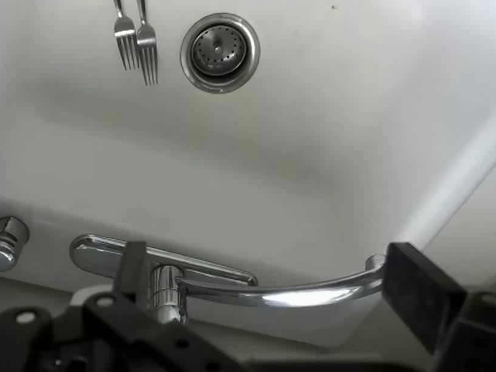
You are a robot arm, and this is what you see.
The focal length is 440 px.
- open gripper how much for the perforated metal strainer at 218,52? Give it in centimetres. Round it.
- That'd be about 8 centimeters.
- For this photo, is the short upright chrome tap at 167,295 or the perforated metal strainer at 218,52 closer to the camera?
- Looks like the short upright chrome tap.
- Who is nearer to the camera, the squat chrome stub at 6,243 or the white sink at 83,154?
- The closer one is the squat chrome stub.
